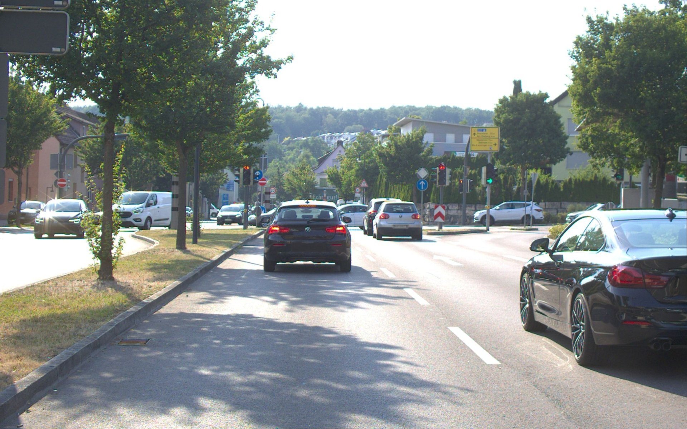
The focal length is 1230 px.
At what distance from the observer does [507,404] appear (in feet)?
29.6

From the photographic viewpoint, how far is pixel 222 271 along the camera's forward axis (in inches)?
969

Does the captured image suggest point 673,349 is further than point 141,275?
No

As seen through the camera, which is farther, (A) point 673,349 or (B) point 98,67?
(B) point 98,67

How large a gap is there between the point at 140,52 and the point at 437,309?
5.71 m

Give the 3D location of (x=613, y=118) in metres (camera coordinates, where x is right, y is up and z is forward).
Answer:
(8.78, 2.95, 39.50)

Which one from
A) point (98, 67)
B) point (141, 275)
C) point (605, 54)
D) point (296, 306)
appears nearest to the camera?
point (296, 306)

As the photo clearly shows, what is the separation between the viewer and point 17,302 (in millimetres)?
15357

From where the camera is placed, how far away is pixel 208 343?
491 inches

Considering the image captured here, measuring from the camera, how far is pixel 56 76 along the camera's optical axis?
18.5 meters

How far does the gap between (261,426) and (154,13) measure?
11008mm

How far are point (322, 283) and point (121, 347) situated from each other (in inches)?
375

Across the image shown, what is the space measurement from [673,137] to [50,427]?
30.6 m

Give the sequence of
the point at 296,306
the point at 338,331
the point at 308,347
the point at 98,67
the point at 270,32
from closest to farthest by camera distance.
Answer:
the point at 308,347 → the point at 338,331 → the point at 296,306 → the point at 98,67 → the point at 270,32

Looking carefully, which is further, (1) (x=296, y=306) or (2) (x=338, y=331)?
(1) (x=296, y=306)

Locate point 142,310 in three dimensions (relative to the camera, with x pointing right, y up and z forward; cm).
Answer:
(-235, -118, 1447)

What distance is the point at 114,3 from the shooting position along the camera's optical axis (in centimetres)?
1775

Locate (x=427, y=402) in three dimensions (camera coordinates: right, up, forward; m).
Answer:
(0.63, -1.40, 8.96)

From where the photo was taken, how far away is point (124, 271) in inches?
860

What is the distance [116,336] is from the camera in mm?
12006

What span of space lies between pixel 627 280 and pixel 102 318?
6.28 meters

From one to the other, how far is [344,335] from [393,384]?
3.54 m

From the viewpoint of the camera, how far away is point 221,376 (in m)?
10.1
